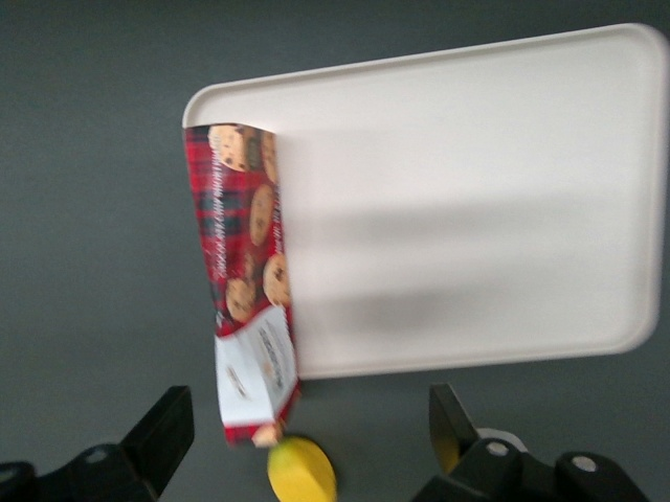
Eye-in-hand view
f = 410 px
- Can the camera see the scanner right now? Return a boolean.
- false
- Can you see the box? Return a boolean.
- true
